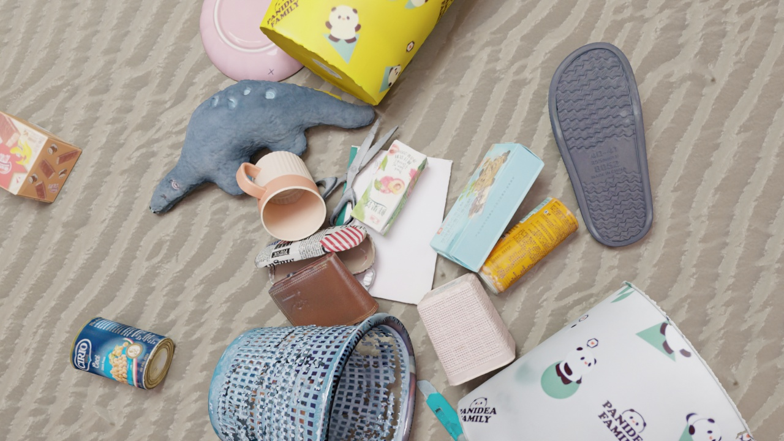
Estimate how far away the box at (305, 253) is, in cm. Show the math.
Edge pixels: (254, 262), (374, 245)
Physical size ≈ 16.3 cm
Size in pixels = sqrt((374 - 254)^2 + (262 - 245)^2) = 121 px
Focal length ≈ 560 px
Depth = focal length * physical size / size in pixels = 560 * 16.3 / 121 = 75.4 cm
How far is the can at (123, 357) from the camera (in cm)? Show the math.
Edge pixels: (75, 337), (169, 366)
Physical size ≈ 13.6 cm
Size in pixels = sqrt((169 - 75)^2 + (366 - 337)^2) = 98 px
Depth = focal length * physical size / size in pixels = 560 * 13.6 / 98 = 77.7 cm
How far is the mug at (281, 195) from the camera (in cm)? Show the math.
Edge pixels: (261, 157), (308, 237)
Physical size ≈ 12.3 cm
Size in pixels = sqrt((308 - 261)^2 + (237 - 157)^2) = 93 px
Depth = focal length * physical size / size in pixels = 560 * 12.3 / 93 = 74.1 cm
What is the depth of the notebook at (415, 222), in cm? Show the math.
Edge pixels: (431, 156), (408, 304)
Physical size ≈ 21.1 cm
Size in pixels = sqrt((431 - 408)^2 + (304 - 156)^2) = 150 px
Depth = focal length * physical size / size in pixels = 560 * 21.1 / 150 = 78.8 cm
